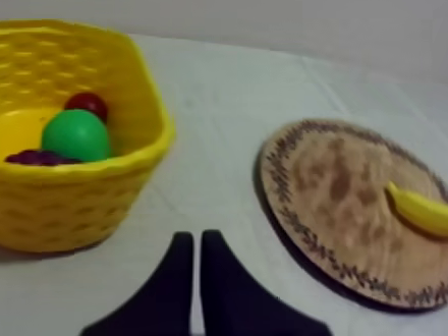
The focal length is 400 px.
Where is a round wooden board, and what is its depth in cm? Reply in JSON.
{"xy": [329, 161], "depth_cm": 43.3}
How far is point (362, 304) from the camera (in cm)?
29.7
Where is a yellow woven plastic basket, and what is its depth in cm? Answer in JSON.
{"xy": [22, 64], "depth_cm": 39.7}
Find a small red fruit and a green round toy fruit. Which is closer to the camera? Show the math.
Small red fruit: pixel (92, 100), depth ≈ 40.9 cm
Green round toy fruit: pixel (75, 131), depth ≈ 33.5 cm
Depths: 33.5 < 40.9
Answer: green round toy fruit
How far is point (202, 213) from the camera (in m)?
0.366
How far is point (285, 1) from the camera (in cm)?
65.0
